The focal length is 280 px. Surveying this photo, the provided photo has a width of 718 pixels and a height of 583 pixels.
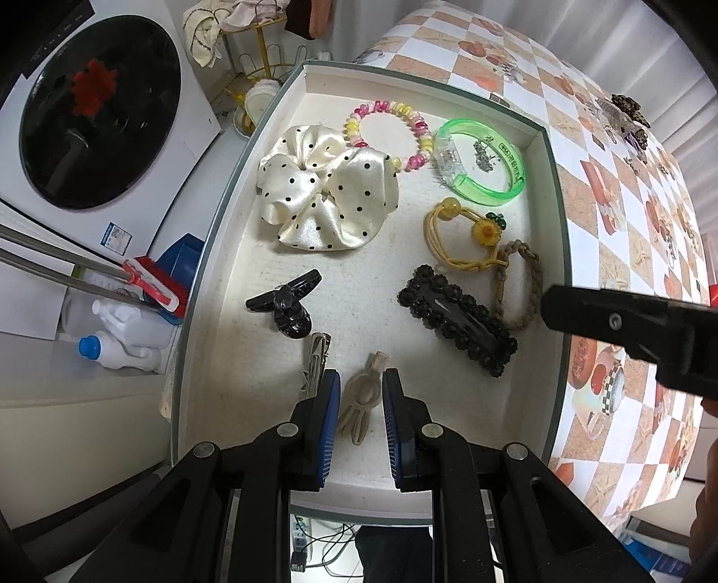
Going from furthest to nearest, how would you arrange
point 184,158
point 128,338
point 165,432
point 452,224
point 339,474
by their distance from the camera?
point 184,158 → point 165,432 → point 128,338 → point 452,224 → point 339,474

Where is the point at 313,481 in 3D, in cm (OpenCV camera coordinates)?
(-1.4, 4.9, 6.5)

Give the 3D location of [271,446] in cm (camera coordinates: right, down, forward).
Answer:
(-2.6, 4.0, 6.9)

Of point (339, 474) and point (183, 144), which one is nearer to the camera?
point (339, 474)

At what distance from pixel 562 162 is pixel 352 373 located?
0.288 m

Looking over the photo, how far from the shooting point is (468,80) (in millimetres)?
210

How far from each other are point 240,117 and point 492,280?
3.529 ft

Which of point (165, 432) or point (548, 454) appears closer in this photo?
point (548, 454)

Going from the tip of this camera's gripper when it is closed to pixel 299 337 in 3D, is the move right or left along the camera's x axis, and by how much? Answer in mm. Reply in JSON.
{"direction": "left", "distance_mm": 34}

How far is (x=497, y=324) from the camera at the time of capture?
15.4 centimetres

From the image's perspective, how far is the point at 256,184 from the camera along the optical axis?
156 millimetres

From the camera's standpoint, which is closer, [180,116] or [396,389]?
[396,389]

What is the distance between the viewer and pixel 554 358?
140 millimetres

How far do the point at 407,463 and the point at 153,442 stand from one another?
84.4 centimetres

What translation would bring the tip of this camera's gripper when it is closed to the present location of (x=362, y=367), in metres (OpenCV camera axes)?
(0.001, -0.001, 0.021)

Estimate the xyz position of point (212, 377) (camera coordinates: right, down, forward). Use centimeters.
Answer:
(-9.0, 4.3, 14.5)

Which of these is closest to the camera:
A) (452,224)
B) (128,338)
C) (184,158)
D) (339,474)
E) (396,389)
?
(396,389)

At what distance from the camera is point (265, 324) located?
0.499ft

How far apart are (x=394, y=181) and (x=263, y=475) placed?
0.445 feet

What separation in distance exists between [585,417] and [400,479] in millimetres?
203

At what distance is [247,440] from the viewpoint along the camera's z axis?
0.463 feet

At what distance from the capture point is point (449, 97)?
0.554 feet

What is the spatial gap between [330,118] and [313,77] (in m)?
0.045

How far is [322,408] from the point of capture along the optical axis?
0.093 meters

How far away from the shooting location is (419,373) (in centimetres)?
15.3

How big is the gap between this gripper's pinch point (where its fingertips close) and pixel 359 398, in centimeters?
2.5

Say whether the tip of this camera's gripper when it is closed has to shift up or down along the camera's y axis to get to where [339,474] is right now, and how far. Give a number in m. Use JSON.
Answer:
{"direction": "down", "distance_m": 0.065}
